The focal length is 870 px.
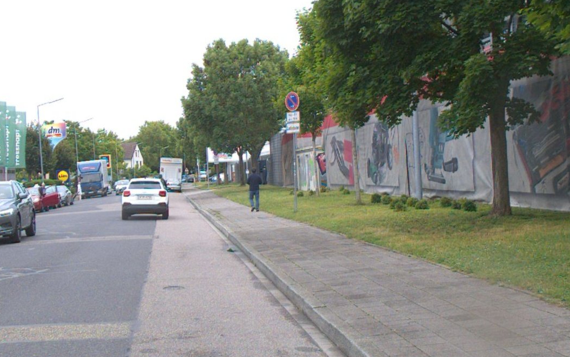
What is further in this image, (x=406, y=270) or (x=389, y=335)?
(x=406, y=270)

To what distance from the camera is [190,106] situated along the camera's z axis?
6081 cm

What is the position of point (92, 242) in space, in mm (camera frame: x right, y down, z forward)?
(-4851, 1529, 21813)

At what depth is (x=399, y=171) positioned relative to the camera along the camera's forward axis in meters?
34.0

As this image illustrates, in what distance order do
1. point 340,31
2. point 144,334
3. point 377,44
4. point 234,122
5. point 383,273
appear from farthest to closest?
point 234,122
point 340,31
point 377,44
point 383,273
point 144,334

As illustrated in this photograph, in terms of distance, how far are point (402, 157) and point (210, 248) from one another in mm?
15446

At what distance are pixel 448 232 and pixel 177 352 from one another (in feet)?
31.7

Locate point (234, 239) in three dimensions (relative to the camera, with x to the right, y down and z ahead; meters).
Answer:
(-1.24, 1.42, 21.18)

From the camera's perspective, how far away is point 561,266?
10.6 meters

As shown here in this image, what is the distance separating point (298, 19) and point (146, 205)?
8.65 m

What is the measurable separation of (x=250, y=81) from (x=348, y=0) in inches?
1665

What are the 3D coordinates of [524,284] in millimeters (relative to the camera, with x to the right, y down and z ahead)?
(2608, 1099, 9649)

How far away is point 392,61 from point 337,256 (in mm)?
5186

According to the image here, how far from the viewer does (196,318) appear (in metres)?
9.49

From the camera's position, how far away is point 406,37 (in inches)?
736

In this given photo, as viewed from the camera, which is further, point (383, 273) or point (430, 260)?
point (430, 260)

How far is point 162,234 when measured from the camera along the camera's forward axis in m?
24.1

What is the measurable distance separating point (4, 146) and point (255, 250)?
42.7 metres

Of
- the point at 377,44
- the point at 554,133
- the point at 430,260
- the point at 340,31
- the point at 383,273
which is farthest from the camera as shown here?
the point at 554,133

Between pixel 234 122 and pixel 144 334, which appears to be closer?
pixel 144 334

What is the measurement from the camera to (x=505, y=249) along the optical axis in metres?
12.6

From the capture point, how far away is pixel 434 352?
6.90 m

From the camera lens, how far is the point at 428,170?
30082mm
